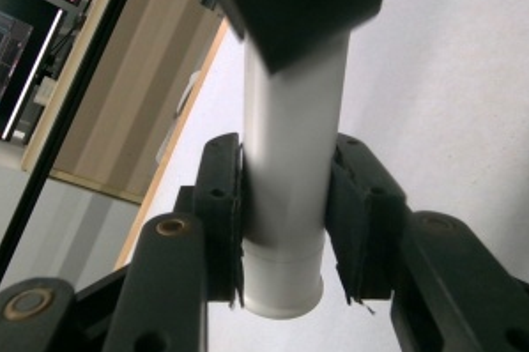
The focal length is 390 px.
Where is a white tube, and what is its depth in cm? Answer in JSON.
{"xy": [294, 96], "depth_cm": 8.1}
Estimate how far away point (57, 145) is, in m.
1.020
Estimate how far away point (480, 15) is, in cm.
17.2
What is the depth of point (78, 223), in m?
1.359
